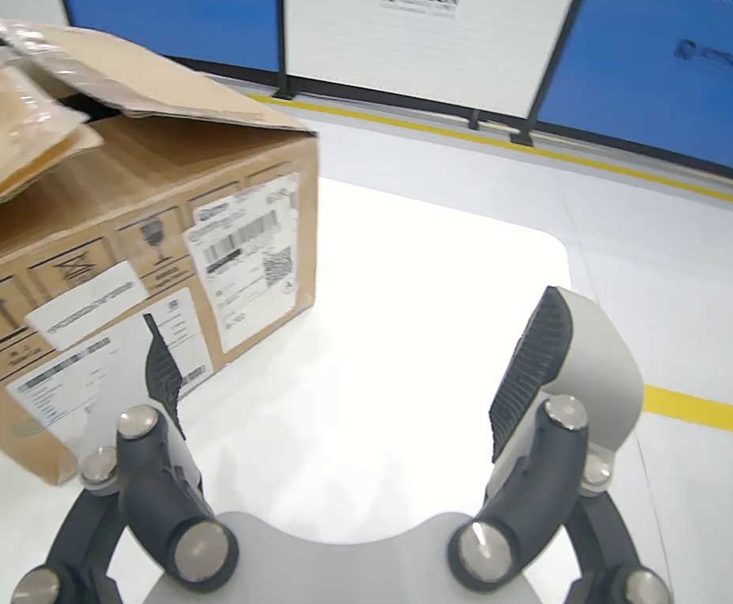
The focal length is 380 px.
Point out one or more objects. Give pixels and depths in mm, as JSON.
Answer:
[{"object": "box", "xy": [106, 216], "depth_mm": 169}]

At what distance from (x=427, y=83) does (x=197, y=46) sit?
56.65 inches

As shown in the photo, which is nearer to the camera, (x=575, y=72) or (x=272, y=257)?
(x=272, y=257)

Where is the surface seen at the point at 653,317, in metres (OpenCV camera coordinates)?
(1.003, 0.065, 1.332)

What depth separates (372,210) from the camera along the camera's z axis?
47.5 cm

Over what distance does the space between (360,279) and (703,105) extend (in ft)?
8.354

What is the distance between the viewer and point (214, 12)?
2036mm

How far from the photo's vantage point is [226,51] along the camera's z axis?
2.184m

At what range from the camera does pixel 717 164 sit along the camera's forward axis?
6.788 feet

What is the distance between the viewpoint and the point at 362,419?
294 mm

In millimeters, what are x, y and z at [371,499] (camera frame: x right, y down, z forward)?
(2, 131, 259)

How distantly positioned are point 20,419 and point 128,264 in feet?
0.320

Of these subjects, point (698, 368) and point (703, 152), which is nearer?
point (698, 368)

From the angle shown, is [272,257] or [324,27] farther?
[324,27]

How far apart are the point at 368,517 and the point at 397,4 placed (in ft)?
7.736

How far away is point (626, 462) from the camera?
0.949 metres

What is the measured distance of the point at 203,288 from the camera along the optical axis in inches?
9.38

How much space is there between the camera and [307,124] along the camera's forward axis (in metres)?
1.992
